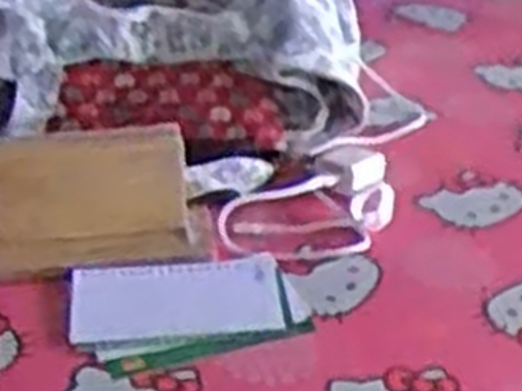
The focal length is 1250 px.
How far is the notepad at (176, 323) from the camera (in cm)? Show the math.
Edge pixels: (67, 335), (312, 313)
True span ~ 15.4 cm
Span in pixels = sqrt((312 - 67)**2 + (335 - 313)**2) = 246 px
Distance from the camera = focal length * true span / span in pixels = 1250 * 15.4 / 246 = 78.3 cm
